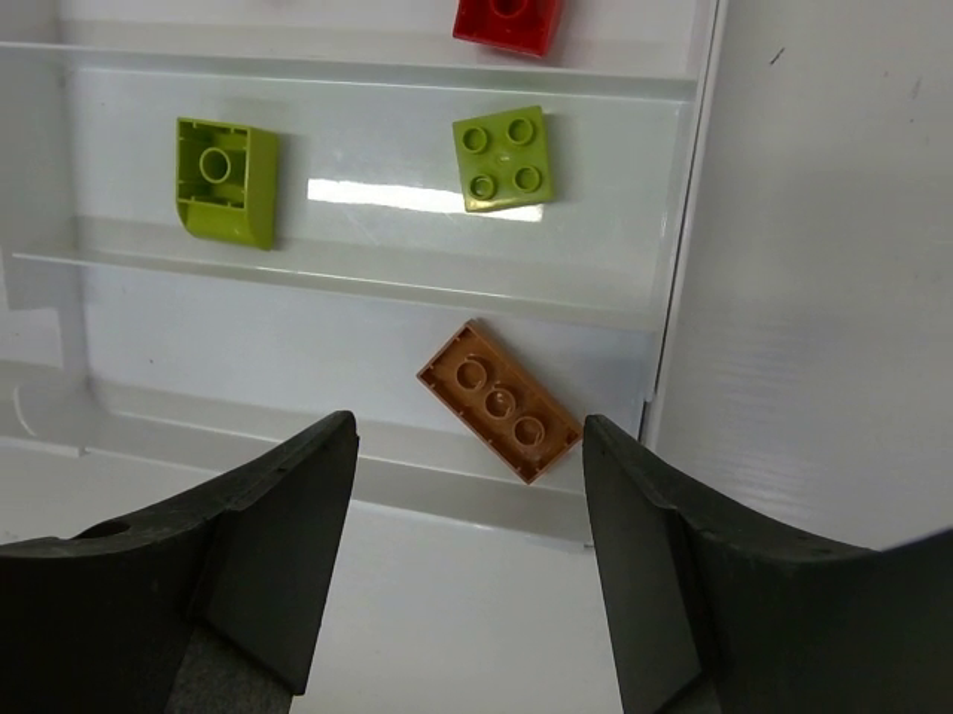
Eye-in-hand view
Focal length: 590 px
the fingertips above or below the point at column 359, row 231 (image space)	below
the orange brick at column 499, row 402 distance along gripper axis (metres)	0.055
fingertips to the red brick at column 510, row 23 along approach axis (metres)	0.130
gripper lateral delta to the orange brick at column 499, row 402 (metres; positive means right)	0.009
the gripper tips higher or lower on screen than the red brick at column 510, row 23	lower
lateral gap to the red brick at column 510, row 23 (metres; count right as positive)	0.012
